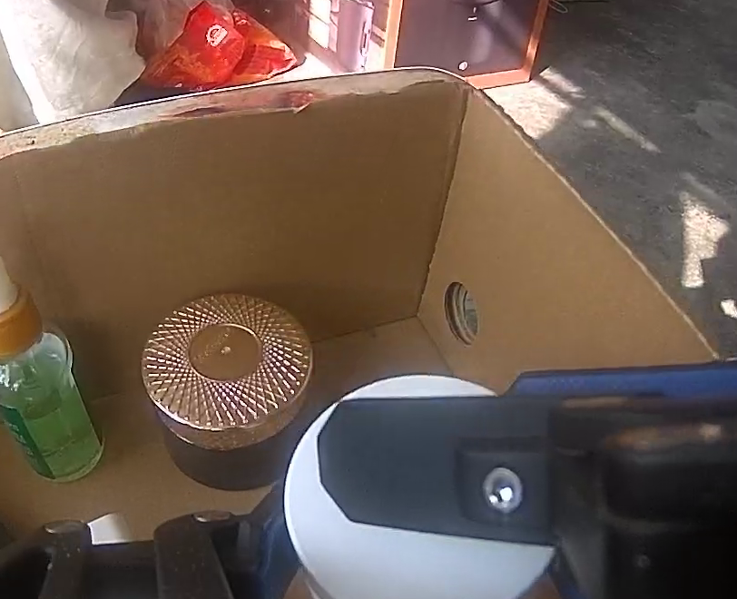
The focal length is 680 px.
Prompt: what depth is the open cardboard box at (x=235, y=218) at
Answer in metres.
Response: approx. 0.229 metres

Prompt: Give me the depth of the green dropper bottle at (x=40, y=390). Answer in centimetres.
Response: approx. 20.2 centimetres

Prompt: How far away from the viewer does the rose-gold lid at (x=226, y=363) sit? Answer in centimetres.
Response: approx. 22.3 centimetres

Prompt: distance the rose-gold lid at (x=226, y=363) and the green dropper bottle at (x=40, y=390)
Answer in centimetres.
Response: approx. 6.4 centimetres

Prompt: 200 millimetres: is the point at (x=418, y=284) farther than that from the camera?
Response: yes

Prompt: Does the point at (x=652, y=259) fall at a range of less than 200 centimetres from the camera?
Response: yes

